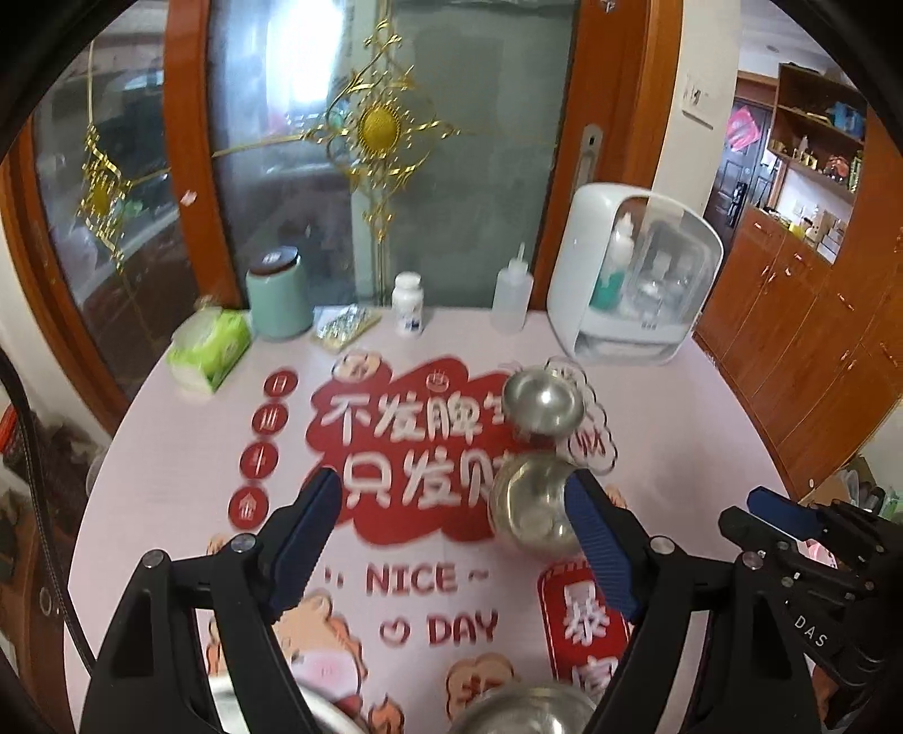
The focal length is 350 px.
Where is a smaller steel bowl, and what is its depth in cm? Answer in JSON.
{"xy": [543, 403], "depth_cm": 44.6}
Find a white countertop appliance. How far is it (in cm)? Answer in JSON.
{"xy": [628, 311], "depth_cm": 48.8}
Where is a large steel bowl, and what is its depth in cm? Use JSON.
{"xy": [528, 513], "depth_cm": 33.5}
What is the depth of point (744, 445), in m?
0.45
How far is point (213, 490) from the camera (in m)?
0.34
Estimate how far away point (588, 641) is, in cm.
26.4
